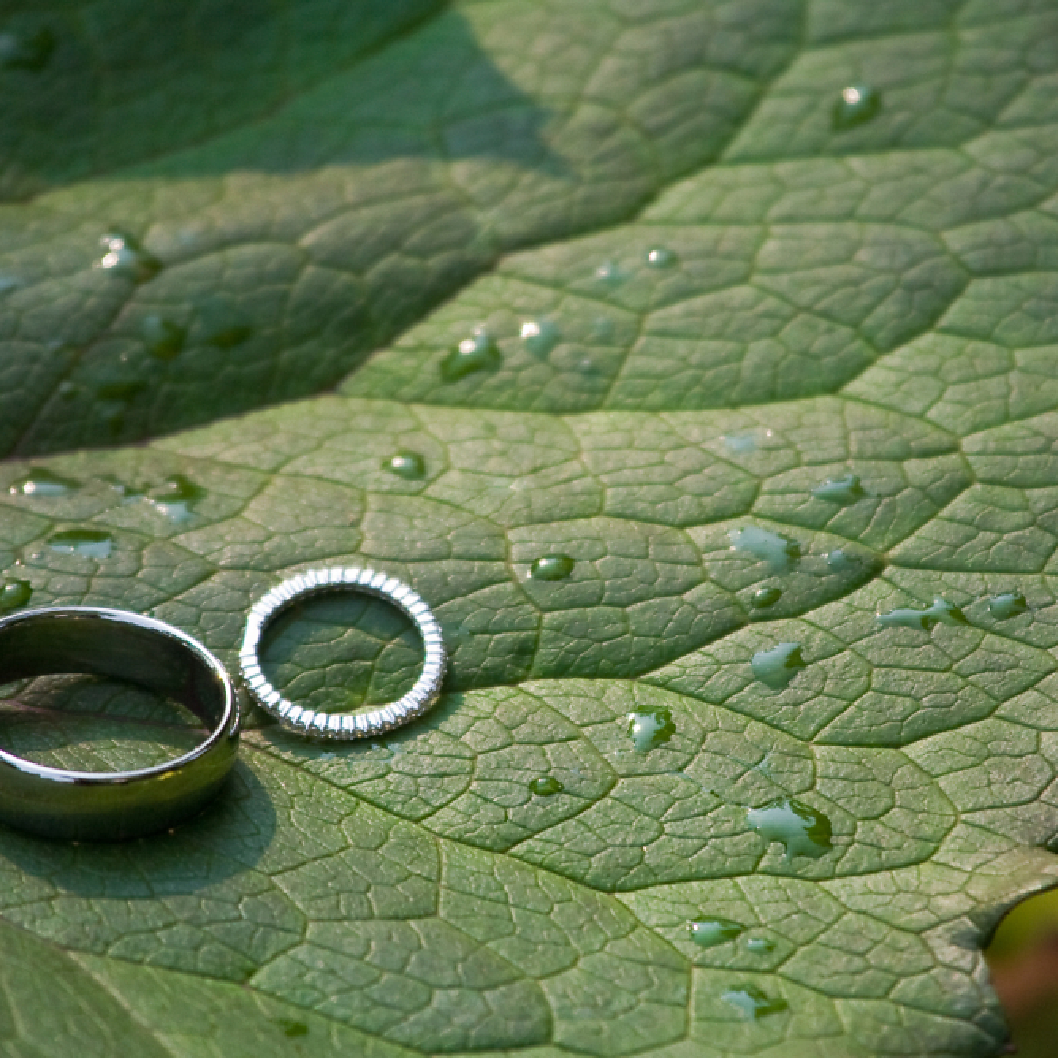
So how far away from us is the thick silver band ring at (95, 658) in this picture?
(A) 18 cm
(B) 10 cm
(C) 5 cm
(D) 3 cm
(A)
What's the distance from my viewpoint to the textured silver ring at (344, 721)?
(A) 32 cm
(B) 18 cm
(B)
How much distance lies between the textured silver ring at (344, 721) and the thick silver band ring at (95, 658), point to point? No need to be exact.
2 cm.
